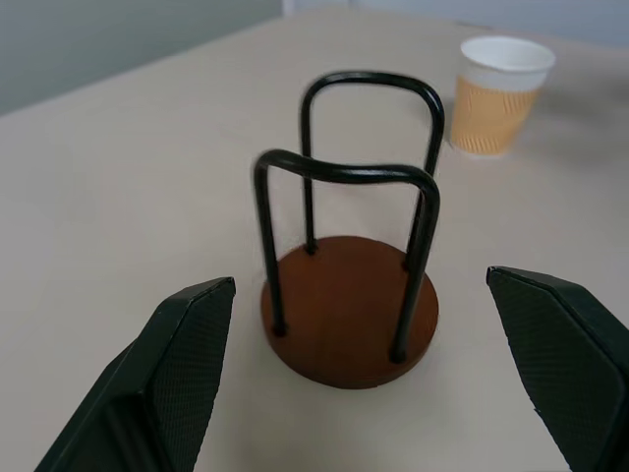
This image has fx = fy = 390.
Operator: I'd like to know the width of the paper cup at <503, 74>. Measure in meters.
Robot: 0.061 meters
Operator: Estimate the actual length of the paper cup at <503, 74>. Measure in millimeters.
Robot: I'd guess 100 millimeters.
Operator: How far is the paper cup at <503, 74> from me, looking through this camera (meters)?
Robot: Approximately 0.296 meters.
